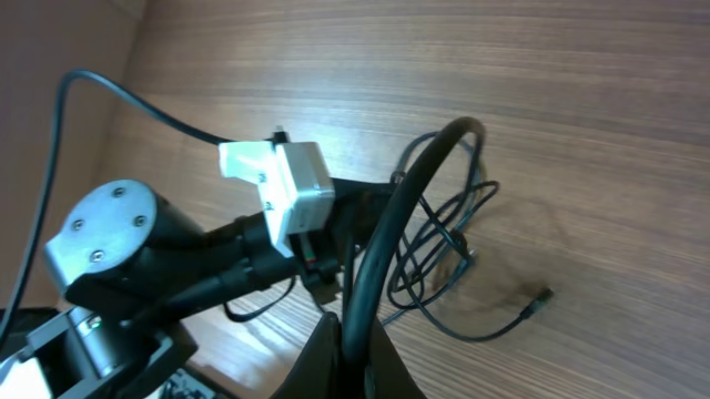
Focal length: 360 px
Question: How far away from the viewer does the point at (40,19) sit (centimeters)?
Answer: About 66.4 centimeters.

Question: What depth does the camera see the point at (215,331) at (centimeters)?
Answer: About 59.9 centimeters.

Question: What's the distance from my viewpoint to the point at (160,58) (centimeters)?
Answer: About 76.9 centimeters.

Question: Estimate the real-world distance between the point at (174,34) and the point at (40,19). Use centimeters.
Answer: About 22.4 centimeters.

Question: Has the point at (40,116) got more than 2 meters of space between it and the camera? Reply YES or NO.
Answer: NO.

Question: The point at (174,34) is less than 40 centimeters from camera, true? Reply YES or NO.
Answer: NO.

